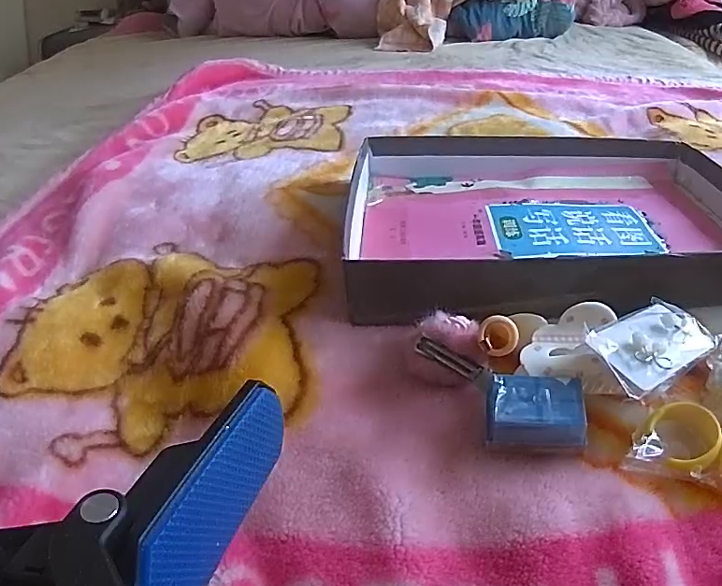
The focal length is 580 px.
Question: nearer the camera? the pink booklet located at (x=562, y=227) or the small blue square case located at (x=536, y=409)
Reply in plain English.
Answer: The small blue square case is closer to the camera.

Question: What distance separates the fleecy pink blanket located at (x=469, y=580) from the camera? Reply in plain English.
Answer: Roughly 7.8 inches.

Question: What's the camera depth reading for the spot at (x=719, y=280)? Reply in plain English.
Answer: That's 11.6 inches.

